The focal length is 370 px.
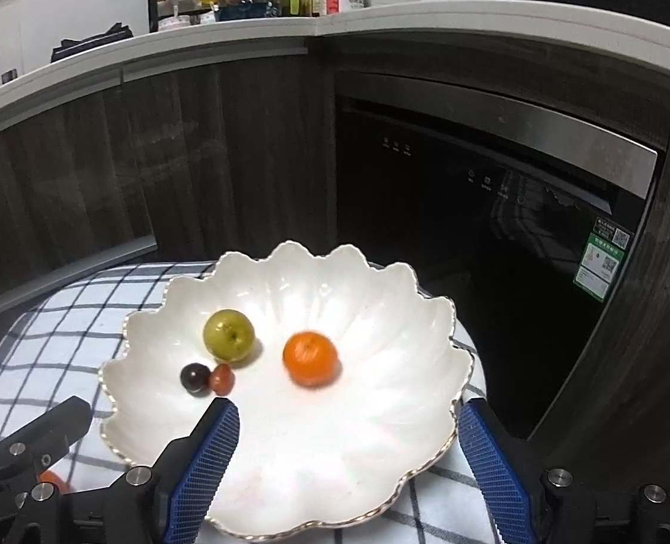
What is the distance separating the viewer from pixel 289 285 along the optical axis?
14.66 inches

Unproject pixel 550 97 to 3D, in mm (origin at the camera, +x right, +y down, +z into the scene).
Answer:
(224, -191, 306)

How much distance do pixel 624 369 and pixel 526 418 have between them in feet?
0.681

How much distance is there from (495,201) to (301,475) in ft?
1.256

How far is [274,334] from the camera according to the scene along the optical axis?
35.8 cm

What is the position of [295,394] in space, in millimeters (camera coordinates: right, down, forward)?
(-34, 103, 297)

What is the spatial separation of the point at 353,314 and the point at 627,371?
316 millimetres

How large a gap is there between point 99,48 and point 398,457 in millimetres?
697

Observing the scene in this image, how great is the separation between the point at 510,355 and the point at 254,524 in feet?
1.425

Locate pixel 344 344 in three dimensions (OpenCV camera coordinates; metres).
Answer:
(0.009, 0.068, 0.342)

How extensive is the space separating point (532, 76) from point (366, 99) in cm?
33.1

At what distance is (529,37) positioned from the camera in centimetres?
28.4

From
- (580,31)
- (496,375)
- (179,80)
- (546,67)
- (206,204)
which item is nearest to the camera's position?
(580,31)

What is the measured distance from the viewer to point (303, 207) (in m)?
0.829

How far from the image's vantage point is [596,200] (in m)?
0.298

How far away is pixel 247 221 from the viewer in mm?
777

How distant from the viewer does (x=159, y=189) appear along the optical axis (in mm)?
640

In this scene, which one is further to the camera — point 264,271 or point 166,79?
point 166,79

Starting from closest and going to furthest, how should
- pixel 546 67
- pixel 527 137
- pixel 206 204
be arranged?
pixel 546 67
pixel 527 137
pixel 206 204

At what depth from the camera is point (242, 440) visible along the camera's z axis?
25.8 centimetres

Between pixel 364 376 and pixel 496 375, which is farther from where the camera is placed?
pixel 496 375

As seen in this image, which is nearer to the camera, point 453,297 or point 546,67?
point 546,67

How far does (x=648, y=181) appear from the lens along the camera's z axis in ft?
0.775
